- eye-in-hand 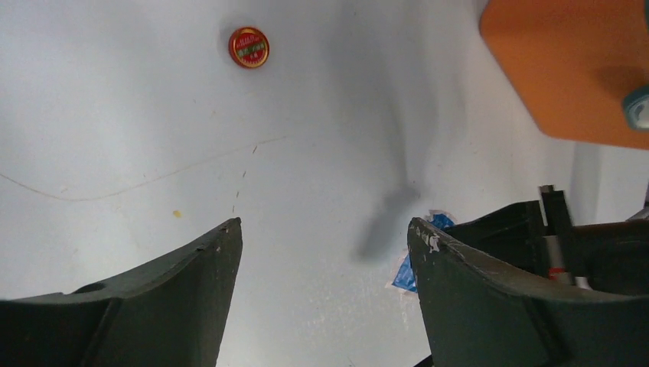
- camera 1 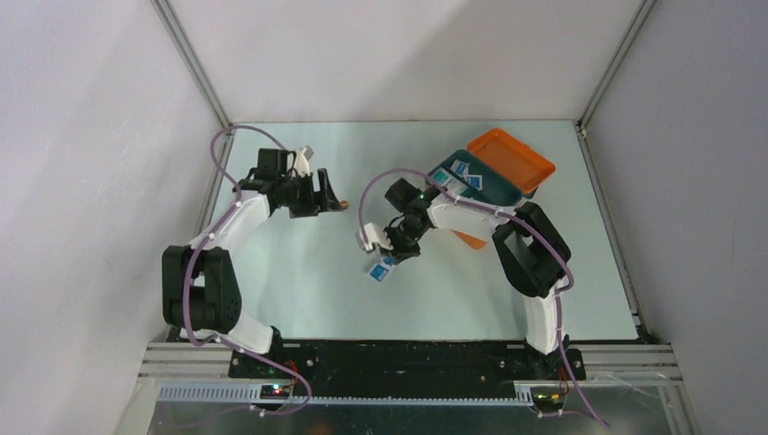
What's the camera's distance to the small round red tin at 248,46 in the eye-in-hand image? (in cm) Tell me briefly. The small round red tin at 248,46 in the eye-in-hand image sits about 21.2 centimetres away.
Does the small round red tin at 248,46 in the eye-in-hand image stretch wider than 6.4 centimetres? no
